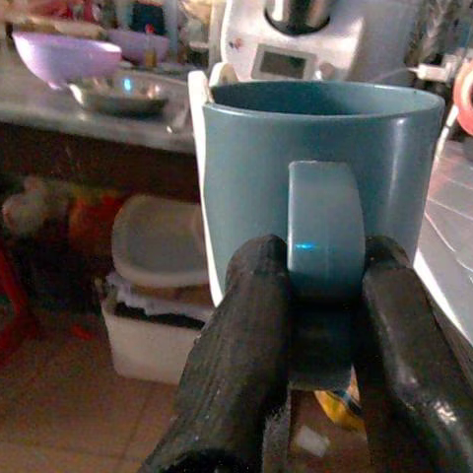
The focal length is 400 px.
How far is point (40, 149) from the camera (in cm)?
52.1
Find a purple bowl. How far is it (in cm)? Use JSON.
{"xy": [133, 43], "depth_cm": 87.2}
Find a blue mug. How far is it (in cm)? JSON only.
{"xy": [317, 165], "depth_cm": 9.4}
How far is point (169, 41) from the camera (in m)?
1.003
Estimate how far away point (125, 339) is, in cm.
92.3
